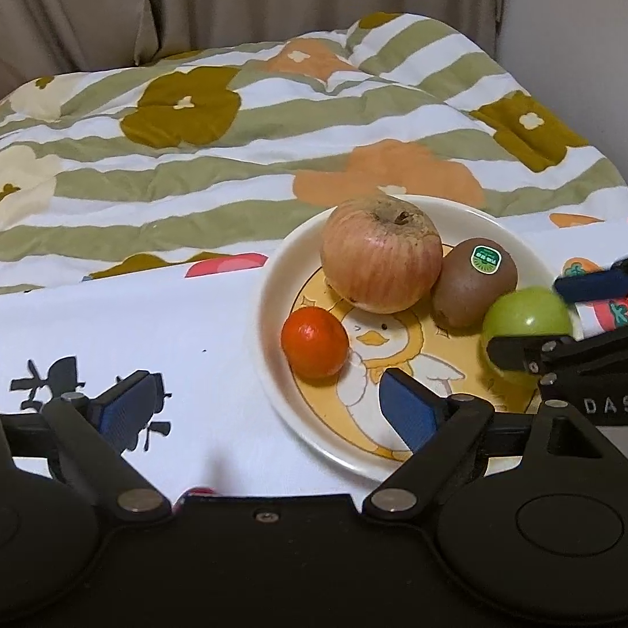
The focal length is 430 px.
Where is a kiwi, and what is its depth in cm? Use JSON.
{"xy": [476, 273], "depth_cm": 22.8}
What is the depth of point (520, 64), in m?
1.00
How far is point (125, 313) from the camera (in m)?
0.29
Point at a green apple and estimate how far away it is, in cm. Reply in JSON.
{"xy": [524, 312], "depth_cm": 19.5}
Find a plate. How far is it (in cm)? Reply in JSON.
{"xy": [335, 416], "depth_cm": 22.1}
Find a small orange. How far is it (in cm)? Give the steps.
Location: (313, 338)
Endpoints: (298, 309), (331, 376)
Span in the image = √((331 - 298)² + (376 - 309)²) = 75 px
Physical span ≈ 4.0 cm
Depth = focal length × physical span / span in the image = 430 × 4.0 / 75 = 22.9 cm
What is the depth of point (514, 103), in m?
0.71
